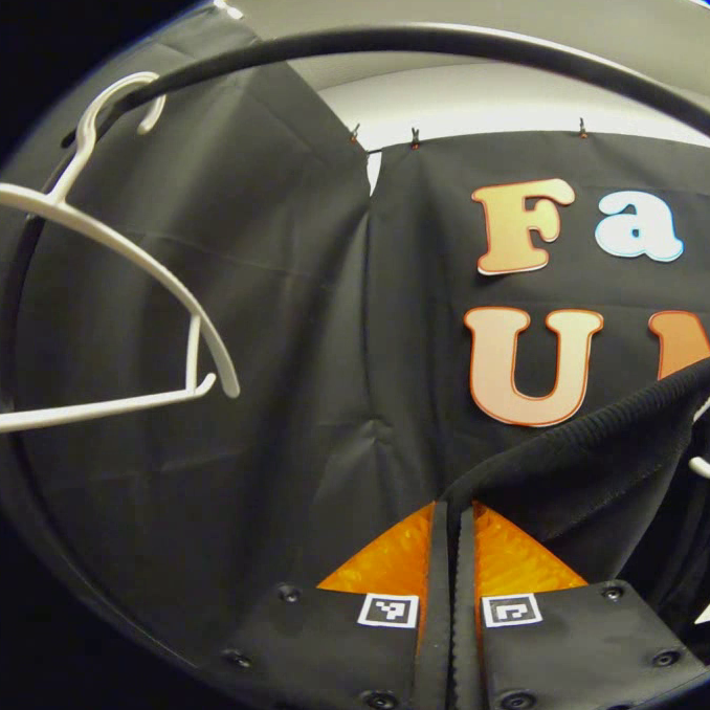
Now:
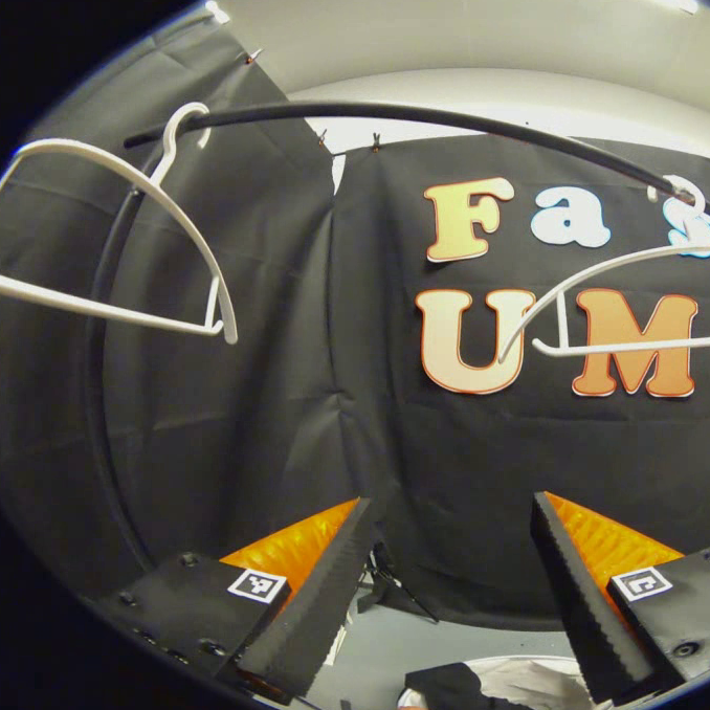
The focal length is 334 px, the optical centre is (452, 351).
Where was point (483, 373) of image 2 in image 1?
[540, 404]
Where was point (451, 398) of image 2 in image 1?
[503, 429]
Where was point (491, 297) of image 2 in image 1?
[552, 318]
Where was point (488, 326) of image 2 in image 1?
[548, 351]
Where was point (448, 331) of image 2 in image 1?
[502, 355]
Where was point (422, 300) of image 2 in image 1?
[472, 318]
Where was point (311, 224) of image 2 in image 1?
[344, 229]
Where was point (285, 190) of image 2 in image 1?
[314, 190]
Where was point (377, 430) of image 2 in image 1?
[417, 459]
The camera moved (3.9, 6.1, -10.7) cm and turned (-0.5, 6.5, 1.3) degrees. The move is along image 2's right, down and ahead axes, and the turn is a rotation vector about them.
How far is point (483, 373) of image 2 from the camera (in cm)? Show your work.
Same point in image 1: (540, 404)
Lens distortion: too large to triangulate
Estimated depth ~ 82.9 cm
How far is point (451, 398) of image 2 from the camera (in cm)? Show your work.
Same point in image 1: (503, 429)
Lens distortion: too large to triangulate
Estimated depth ~ 88.8 cm
